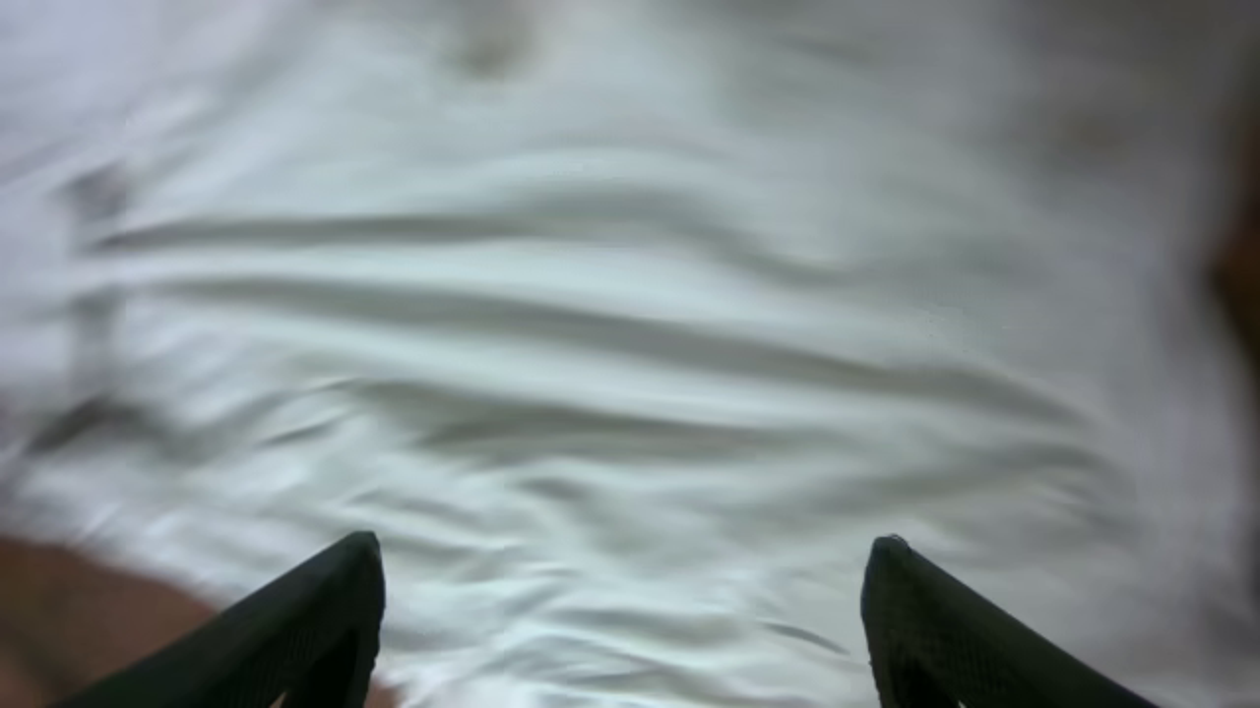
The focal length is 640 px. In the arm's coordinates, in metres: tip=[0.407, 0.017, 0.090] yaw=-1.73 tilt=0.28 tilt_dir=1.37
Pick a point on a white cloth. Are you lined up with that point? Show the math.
White cloth: pixel (640, 295)
Going straight down, the gripper lands at: (723, 337)
Error right in the image ≈ -0.024 m
Error up in the image ≈ 0.009 m
Image right, in the arm's axes = (cos(yaw), sin(yaw)) = (cos(-1.73), sin(-1.73)) = (-0.159, -0.987)
Image up, in the arm's axes = (-sin(yaw), cos(yaw)) = (0.987, -0.159)
Move = error right · image right + error up · image up = -0.024 · (-0.159, -0.987) + 0.009 · (0.987, -0.159) = (0.013, 0.022) m
New position = tip + move = (0.407, 0.017) + (0.013, 0.022) = (0.420, 0.039) m
Length of the move = √(0.013² + 0.022²) = 0.026 m
Lined up (within 0.02 m)? 0.026 ≥ 0.02, so no
